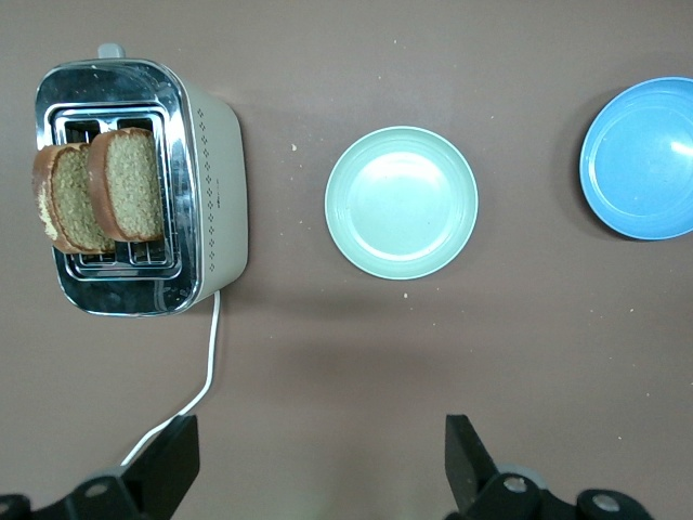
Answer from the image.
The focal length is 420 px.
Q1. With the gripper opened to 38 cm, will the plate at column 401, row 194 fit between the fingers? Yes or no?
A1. yes

